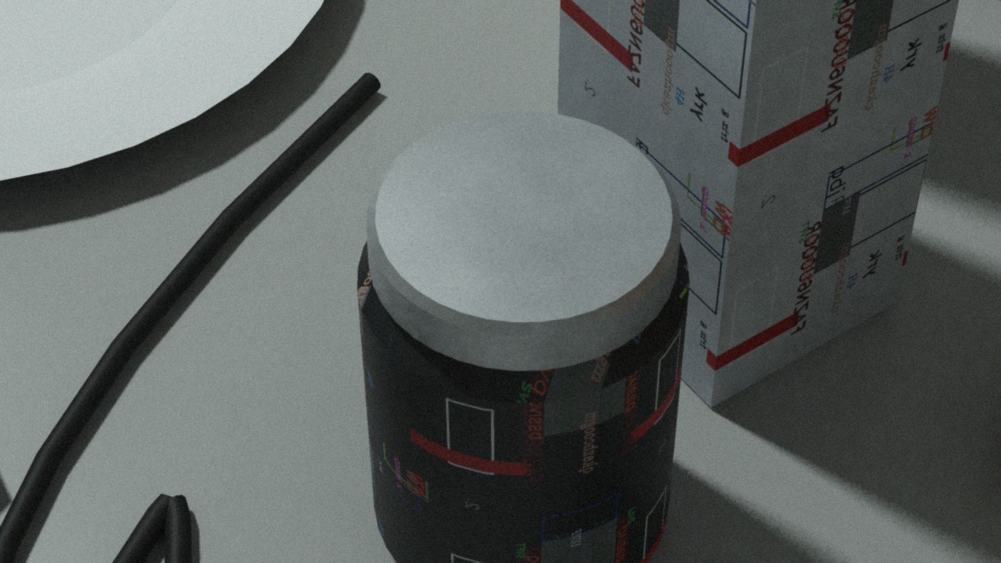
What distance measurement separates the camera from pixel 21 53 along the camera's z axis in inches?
25.33

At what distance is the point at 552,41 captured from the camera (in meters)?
0.653

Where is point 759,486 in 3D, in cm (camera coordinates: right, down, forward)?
(6.6, 5.2, 53.5)

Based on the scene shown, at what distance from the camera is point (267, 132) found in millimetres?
625

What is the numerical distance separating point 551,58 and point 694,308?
140mm

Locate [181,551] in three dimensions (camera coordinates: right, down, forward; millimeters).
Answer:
(-78, 66, 513)

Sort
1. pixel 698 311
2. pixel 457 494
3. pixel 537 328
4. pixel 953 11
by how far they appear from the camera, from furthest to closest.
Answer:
1. pixel 698 311
2. pixel 953 11
3. pixel 457 494
4. pixel 537 328

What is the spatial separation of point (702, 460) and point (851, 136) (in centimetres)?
9.3

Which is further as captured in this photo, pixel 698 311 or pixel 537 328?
pixel 698 311

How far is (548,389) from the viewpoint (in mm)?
441

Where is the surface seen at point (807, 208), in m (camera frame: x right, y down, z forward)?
(0.076, -0.018, 0.517)

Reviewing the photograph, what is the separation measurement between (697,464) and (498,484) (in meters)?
0.092

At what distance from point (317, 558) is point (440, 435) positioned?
0.258ft

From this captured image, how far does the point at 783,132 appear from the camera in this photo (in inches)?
19.26

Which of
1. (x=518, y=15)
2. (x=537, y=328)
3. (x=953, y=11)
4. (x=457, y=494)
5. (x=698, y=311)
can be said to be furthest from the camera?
(x=518, y=15)

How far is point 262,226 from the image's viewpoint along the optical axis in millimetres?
598

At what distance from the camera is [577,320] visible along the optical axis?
0.431 metres

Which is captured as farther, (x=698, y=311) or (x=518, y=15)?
(x=518, y=15)

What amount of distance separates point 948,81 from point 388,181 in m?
0.246

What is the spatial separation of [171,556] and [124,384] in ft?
0.209

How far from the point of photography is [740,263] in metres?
0.515

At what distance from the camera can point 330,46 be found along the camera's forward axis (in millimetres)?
651
